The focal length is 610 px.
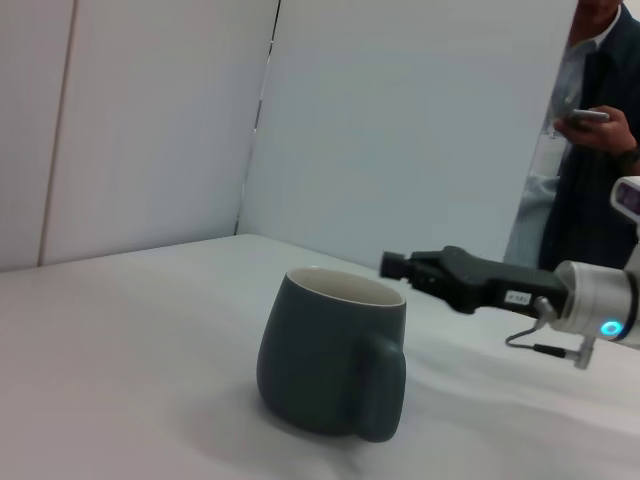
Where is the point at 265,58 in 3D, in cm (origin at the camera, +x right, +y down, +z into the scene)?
(-6.8, -26.4, 87.6)

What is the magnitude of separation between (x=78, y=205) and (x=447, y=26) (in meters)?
0.51

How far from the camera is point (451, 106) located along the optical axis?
810mm

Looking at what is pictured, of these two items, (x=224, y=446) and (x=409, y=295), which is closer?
(x=224, y=446)

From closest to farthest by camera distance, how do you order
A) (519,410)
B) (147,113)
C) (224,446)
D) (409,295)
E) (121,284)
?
(224,446) → (519,410) → (121,284) → (147,113) → (409,295)

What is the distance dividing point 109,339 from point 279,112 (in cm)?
52.7

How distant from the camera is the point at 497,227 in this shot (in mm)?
809

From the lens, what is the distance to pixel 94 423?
339 mm

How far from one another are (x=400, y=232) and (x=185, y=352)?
0.47 m

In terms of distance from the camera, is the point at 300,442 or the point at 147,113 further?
the point at 147,113

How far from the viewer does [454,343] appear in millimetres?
612

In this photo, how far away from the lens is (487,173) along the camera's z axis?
2.641ft

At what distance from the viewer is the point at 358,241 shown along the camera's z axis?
880 mm

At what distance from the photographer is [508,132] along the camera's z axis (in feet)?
2.59

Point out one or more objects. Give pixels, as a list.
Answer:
- person (600, 111)

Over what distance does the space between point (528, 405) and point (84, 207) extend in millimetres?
448

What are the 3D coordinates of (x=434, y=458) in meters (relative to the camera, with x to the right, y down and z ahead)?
(0.074, 0.132, 0.376)

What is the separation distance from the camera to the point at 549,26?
2.488 ft
